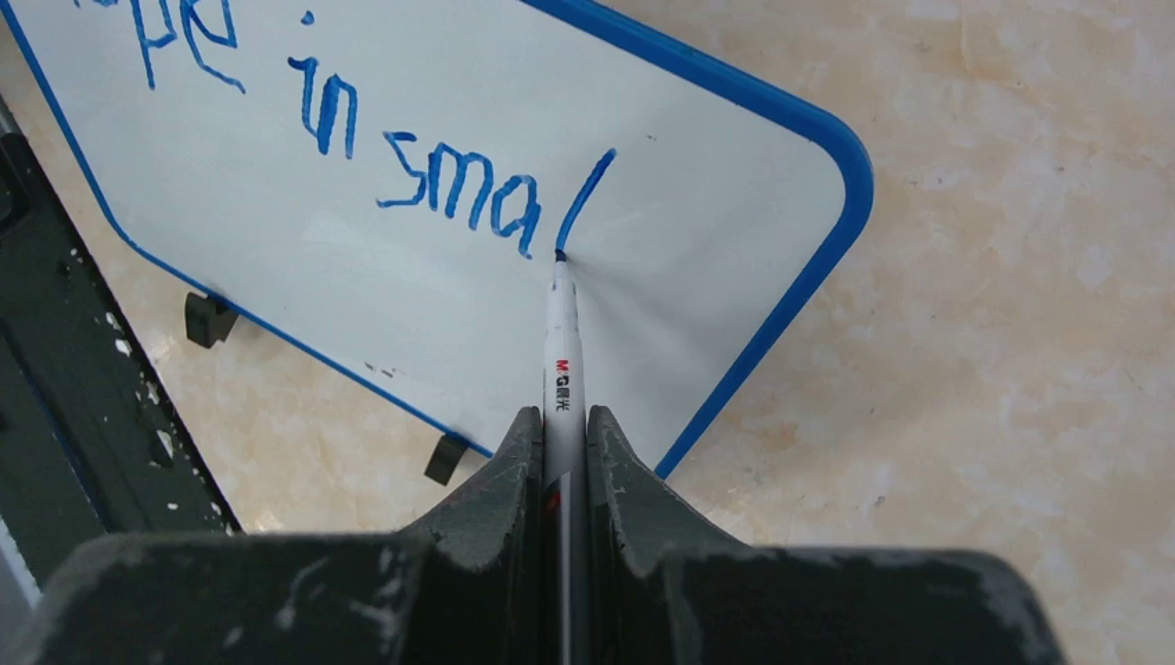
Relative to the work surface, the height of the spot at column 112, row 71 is 11.3cm.
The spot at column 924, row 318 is 0.0cm above the work surface.
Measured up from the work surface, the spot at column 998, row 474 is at 0.0cm.
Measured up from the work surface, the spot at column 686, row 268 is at 14.2cm.
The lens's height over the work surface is 30.7cm.
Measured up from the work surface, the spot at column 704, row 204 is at 15.7cm.
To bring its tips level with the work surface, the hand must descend 15.9cm.
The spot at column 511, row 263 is 11.9cm above the work surface.
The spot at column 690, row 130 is 16.9cm above the work surface.
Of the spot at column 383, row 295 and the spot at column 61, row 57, the spot at column 383, row 295 is lower.
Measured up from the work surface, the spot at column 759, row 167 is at 16.9cm.
